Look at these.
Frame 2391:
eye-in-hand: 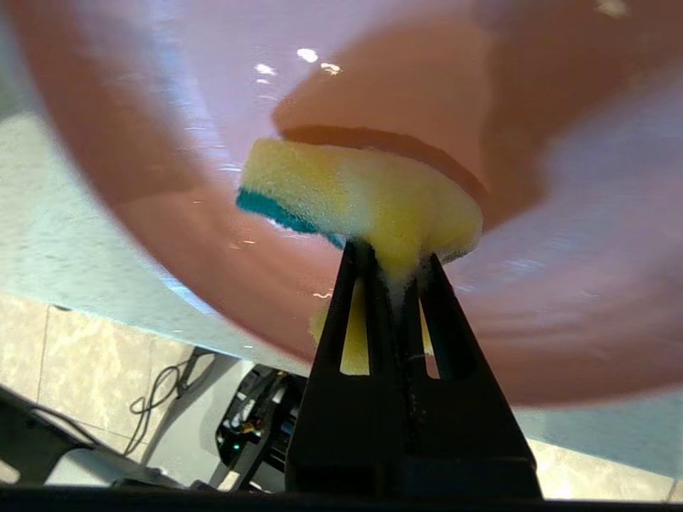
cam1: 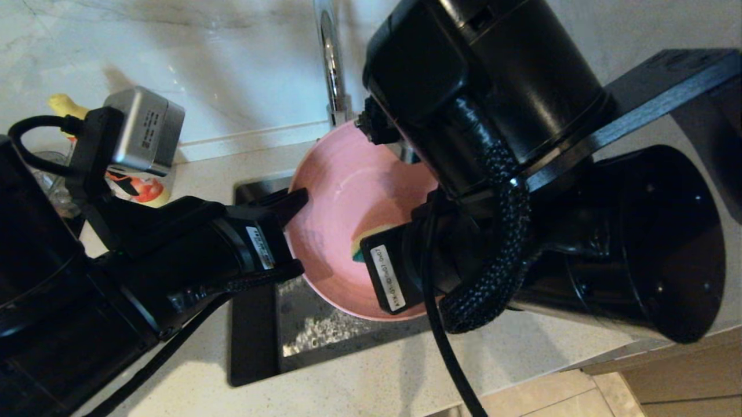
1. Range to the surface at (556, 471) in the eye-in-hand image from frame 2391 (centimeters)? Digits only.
122.8
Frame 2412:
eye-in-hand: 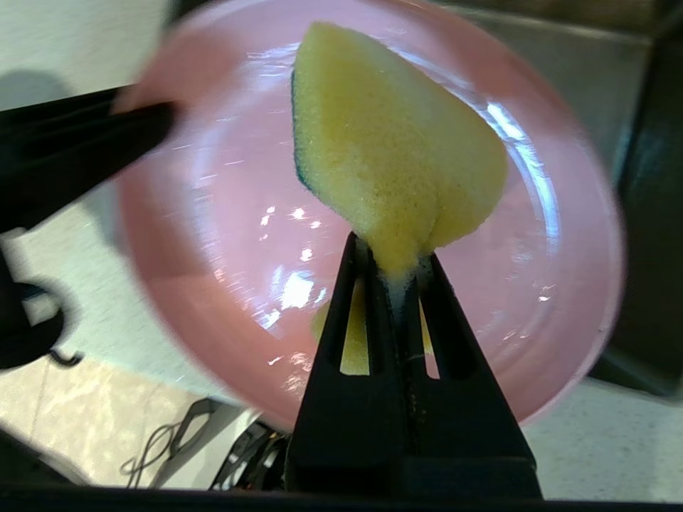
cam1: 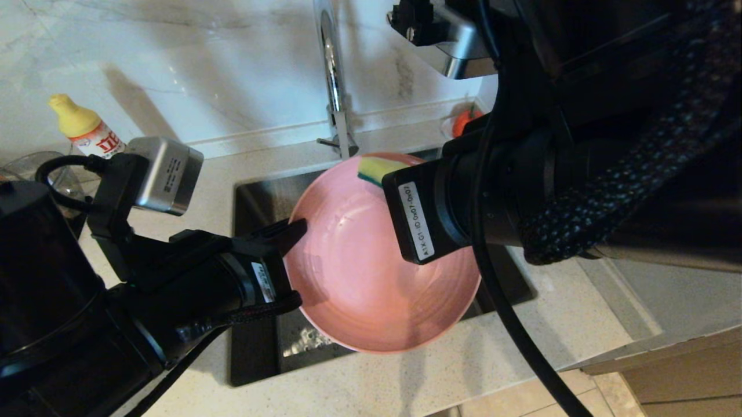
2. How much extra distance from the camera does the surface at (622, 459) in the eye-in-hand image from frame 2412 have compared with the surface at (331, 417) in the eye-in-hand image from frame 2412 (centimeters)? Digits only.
29.0
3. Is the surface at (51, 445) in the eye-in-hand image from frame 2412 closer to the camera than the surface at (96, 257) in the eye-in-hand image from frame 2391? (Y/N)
N
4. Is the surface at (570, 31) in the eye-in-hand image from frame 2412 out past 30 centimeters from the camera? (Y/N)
Y
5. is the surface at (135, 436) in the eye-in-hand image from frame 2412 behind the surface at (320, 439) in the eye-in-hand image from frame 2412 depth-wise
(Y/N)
Y
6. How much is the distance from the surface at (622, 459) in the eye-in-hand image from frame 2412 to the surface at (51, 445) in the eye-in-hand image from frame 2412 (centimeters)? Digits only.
158.9
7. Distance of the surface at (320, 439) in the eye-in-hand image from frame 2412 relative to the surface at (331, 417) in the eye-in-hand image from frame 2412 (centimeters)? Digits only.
0.5
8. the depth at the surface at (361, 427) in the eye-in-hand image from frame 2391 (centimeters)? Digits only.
7.3
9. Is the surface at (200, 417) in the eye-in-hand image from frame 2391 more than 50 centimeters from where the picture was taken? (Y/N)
Y
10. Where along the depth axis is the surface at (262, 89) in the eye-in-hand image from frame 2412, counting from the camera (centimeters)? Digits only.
18.2
